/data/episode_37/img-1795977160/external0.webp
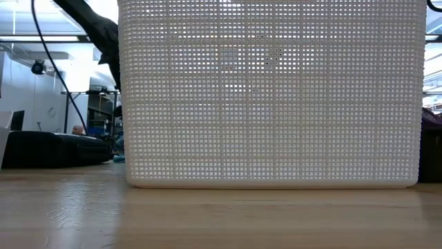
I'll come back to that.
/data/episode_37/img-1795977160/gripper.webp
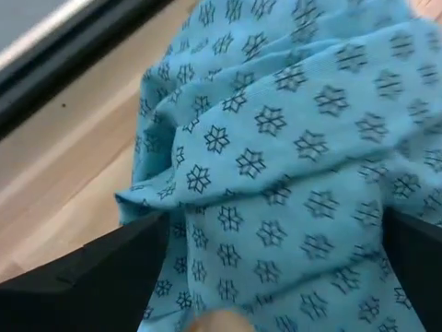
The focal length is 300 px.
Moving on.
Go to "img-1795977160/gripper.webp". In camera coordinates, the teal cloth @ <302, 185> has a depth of 9.3 cm.
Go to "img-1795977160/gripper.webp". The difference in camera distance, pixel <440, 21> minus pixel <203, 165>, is 9.1 cm.
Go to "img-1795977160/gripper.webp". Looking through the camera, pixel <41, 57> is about 17.8 cm away.
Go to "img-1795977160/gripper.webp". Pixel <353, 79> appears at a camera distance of 8.9 cm.
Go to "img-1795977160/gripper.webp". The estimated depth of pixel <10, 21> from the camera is 19.3 cm.
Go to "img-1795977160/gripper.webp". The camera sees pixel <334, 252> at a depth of 9.0 cm.
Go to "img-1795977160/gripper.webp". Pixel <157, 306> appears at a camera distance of 16.6 cm.
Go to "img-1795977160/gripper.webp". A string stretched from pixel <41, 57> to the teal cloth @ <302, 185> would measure 16.8 cm.
